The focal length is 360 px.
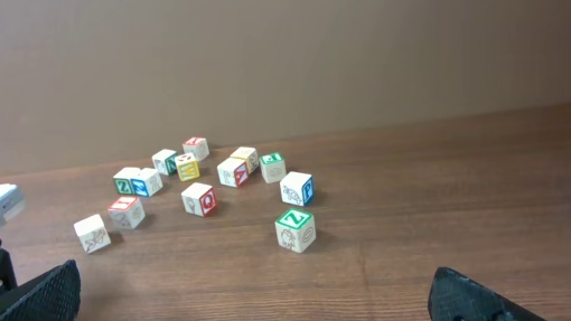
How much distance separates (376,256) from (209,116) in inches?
14.84

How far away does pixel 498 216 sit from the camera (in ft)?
1.301

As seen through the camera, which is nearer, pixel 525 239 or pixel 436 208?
pixel 525 239

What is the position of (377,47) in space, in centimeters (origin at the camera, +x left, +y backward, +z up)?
(-14.2, -57.2, 17.6)

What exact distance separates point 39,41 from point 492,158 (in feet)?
2.289

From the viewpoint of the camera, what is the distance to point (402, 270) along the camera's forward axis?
0.344 meters

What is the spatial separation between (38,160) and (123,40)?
0.299 metres

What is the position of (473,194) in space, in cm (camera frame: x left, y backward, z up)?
(-21.4, -43.5, -3.8)

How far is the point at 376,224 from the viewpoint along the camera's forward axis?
0.407m

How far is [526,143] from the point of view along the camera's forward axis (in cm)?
52.2

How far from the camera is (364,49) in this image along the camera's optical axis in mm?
573

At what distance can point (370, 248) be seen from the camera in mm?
374

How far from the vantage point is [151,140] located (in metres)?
0.637

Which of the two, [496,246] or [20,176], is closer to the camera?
[496,246]

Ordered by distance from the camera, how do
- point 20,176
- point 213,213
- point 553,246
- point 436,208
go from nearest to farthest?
1. point 553,246
2. point 436,208
3. point 213,213
4. point 20,176

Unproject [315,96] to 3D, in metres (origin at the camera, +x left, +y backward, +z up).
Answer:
(-0.048, -0.608, 0.106)

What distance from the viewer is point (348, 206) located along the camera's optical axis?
0.442 metres

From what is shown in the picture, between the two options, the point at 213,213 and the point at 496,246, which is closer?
the point at 496,246

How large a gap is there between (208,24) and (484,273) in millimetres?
476

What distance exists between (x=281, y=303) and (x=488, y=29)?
0.508 m

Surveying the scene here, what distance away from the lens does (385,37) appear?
0.565 metres

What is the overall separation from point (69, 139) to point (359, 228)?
53.7 centimetres

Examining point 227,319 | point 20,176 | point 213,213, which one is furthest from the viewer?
point 20,176
